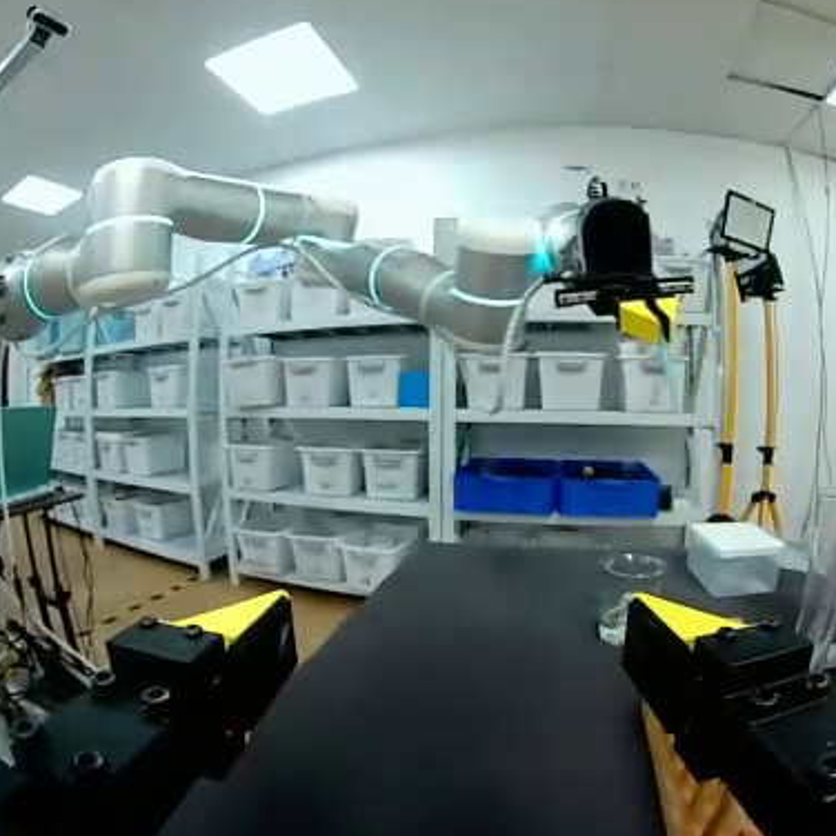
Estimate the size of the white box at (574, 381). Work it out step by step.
Real size ≈ 24.6 cm
Edge pixels: (541, 381), (601, 381)
Apparent size = 601 - 541 = 60 px
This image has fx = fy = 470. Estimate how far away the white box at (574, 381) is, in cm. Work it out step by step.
Depth = focal length × real size / apparent size = 470 × 24.6 / 60 = 192.7 cm
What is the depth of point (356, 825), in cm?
19.9
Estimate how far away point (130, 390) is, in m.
2.46
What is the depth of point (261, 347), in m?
2.63
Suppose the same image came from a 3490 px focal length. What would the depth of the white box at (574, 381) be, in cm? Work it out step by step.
Depth = focal length × real size / apparent size = 3490 × 24.6 / 60 = 1430.9 cm
